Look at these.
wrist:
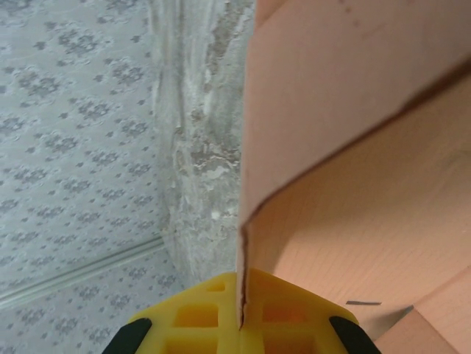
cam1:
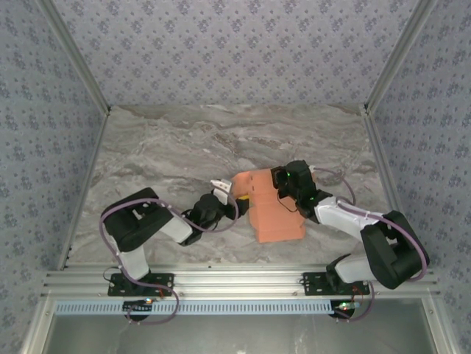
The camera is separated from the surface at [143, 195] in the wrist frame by 714 millimeters.
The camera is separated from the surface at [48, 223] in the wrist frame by 622 millimeters.
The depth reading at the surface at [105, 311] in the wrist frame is 736 millimeters.
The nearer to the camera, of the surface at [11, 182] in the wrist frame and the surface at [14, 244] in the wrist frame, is the surface at [11, 182] in the wrist frame.
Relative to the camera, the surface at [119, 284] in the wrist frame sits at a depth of 786 millimeters.
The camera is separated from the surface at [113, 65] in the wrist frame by 451 millimeters.
